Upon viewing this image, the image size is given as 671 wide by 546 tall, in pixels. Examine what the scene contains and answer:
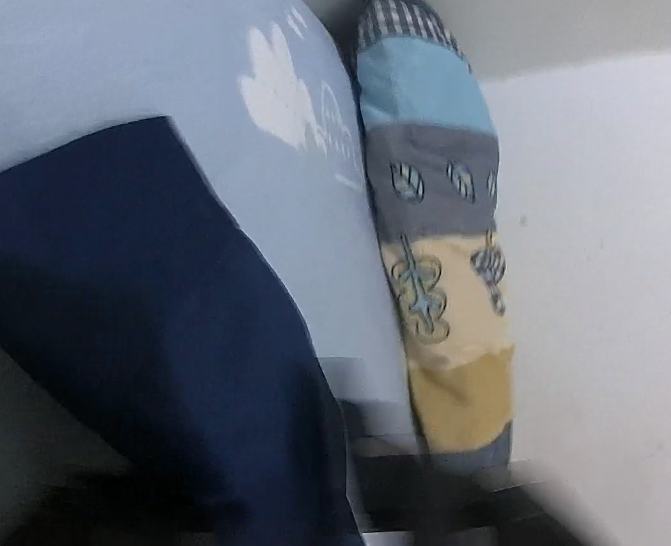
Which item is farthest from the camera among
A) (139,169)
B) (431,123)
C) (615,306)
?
(615,306)

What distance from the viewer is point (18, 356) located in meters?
0.073

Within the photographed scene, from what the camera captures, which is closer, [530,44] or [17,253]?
[17,253]

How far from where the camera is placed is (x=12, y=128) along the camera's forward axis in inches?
3.00

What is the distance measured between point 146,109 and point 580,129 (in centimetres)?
109.5

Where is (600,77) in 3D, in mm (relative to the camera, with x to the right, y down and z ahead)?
(766, -536, 829)

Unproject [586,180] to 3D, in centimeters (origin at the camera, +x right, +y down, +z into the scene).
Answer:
(67.7, -24.0, 88.1)

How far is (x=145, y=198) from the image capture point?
4.51 inches

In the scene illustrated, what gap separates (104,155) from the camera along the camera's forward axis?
103 millimetres

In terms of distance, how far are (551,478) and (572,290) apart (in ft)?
1.874

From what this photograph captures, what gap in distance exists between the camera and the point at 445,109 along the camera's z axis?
1.636 ft

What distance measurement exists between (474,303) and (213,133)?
0.434 meters

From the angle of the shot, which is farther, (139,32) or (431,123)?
(431,123)

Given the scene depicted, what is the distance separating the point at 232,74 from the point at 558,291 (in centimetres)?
98.9

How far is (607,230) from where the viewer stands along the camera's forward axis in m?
0.877

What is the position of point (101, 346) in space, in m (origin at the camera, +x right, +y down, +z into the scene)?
(-0.059, 0.019, 0.086)

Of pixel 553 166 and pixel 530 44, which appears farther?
pixel 553 166

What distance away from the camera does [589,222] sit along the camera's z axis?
2.923ft

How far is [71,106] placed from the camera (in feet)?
0.322

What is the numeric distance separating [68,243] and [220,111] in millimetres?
129

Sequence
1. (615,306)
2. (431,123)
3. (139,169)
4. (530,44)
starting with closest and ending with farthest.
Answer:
1. (139,169)
2. (431,123)
3. (530,44)
4. (615,306)

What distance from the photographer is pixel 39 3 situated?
3.15 inches

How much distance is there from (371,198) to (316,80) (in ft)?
0.554
